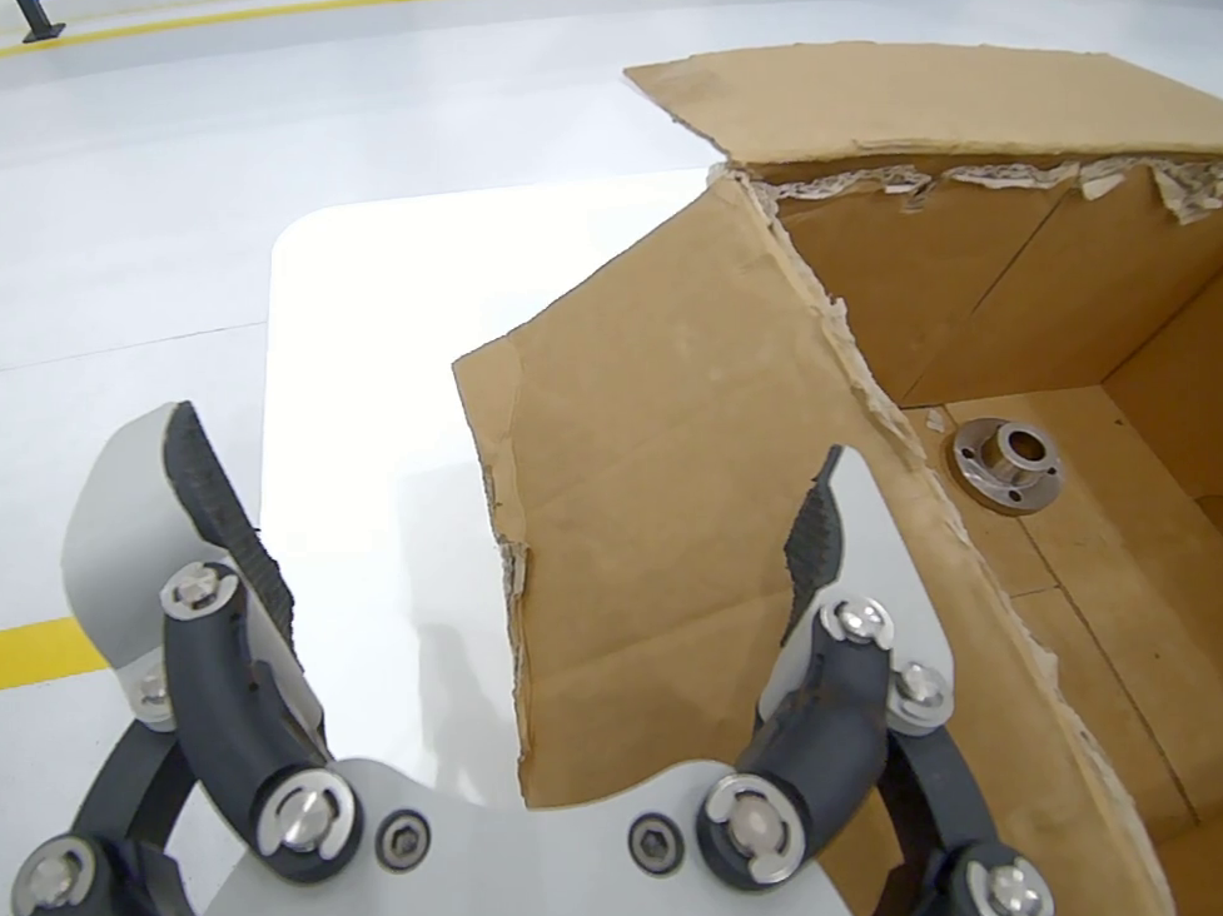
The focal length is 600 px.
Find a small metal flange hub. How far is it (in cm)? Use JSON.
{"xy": [1005, 464], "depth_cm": 29.9}
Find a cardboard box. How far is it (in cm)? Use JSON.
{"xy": [1105, 253], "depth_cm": 25.7}
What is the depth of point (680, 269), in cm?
19.4
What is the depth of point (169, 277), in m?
1.336
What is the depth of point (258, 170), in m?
1.566
